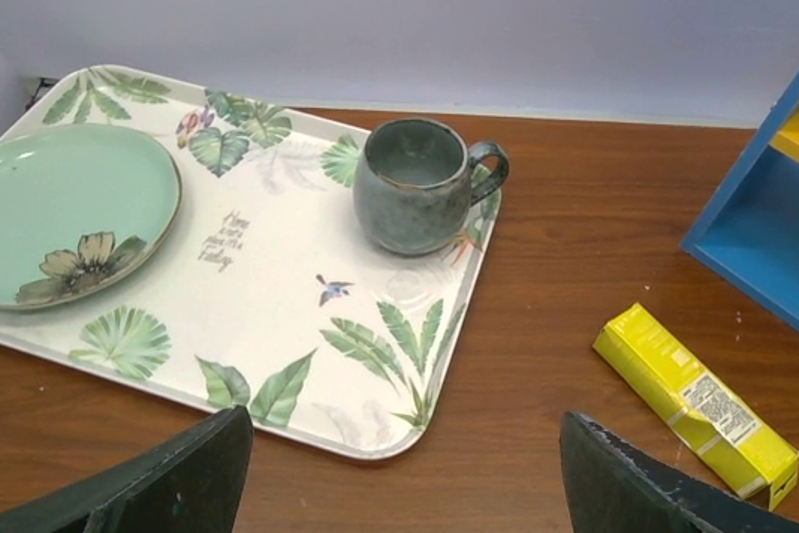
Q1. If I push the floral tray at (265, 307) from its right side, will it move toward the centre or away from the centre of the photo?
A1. Away from the centre.

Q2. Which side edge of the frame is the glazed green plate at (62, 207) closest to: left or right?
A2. Left.

